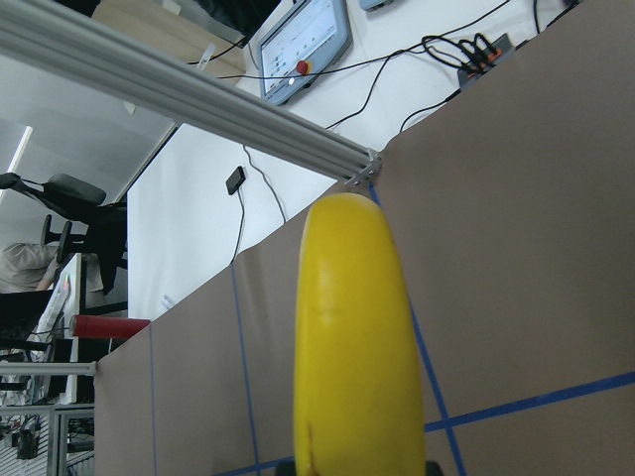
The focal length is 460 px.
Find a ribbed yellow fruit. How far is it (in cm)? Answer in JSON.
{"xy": [358, 407], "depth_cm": 12.8}
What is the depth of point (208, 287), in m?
1.032
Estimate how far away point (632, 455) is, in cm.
42.2
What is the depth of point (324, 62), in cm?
99.8
